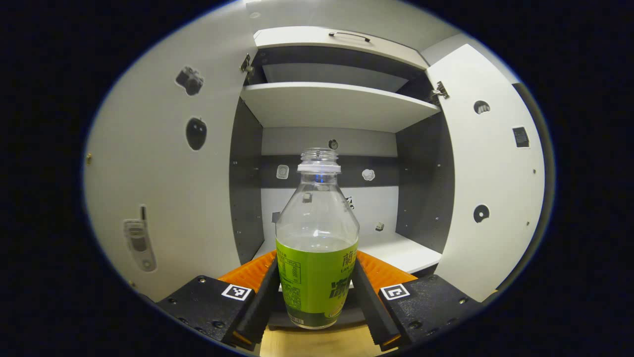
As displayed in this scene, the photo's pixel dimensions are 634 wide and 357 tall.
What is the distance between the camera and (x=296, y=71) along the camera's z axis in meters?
0.373

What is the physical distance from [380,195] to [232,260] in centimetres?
49.9

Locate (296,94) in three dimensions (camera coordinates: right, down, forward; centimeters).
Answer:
(-4.3, -21.5, 29.4)

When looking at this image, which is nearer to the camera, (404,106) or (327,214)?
(327,214)

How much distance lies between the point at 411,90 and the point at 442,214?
440mm

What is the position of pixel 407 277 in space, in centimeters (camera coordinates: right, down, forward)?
(6.3, 7.6, 7.7)

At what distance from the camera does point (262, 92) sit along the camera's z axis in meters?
0.271

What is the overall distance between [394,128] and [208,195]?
1.877 ft

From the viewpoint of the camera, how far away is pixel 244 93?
0.263 metres

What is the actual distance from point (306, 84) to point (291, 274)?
34.2 cm

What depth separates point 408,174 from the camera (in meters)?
0.472

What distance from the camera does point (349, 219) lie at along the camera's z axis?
0.346 ft

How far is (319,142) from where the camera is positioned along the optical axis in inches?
19.99

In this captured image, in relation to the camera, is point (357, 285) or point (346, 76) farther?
point (346, 76)

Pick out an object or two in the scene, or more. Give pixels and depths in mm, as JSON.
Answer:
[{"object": "cabinet", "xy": [342, 104], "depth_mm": 344}, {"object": "bottle", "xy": [317, 258], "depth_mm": 86}]

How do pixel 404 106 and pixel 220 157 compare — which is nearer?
pixel 220 157

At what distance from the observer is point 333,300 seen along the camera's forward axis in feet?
0.298

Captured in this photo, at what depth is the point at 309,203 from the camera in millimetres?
104
